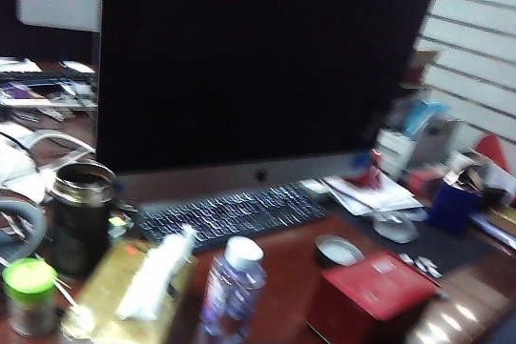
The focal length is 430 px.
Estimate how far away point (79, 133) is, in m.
1.046
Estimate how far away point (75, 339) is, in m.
0.426
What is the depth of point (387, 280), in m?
0.602
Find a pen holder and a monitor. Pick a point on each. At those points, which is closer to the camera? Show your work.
Pen holder: at (454, 204), depth ≈ 97.4 cm
Monitor: at (225, 94), depth ≈ 67.5 cm
Comparison: 67.5 < 97.4
Closer: monitor
